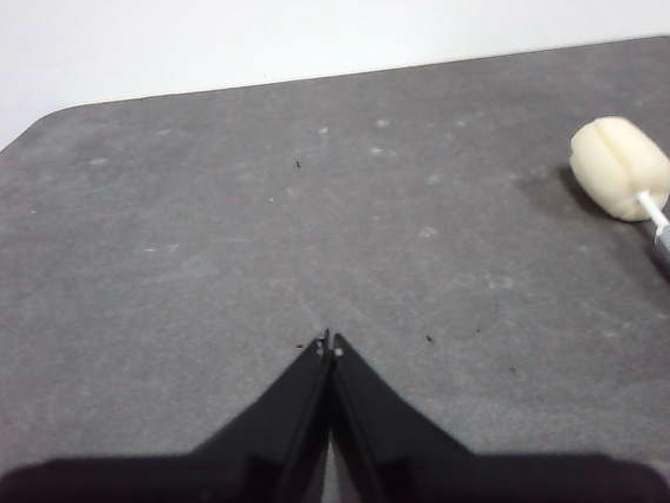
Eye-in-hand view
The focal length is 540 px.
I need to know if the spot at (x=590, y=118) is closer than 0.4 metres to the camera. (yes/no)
no
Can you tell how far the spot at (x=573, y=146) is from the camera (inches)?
That's 16.0 inches.
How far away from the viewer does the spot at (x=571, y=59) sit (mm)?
That's 690 millimetres.
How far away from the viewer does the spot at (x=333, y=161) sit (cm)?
Estimated at 50.4 centimetres.
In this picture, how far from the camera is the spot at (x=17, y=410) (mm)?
About 281 millimetres from the camera.
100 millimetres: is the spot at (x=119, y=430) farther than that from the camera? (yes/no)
yes
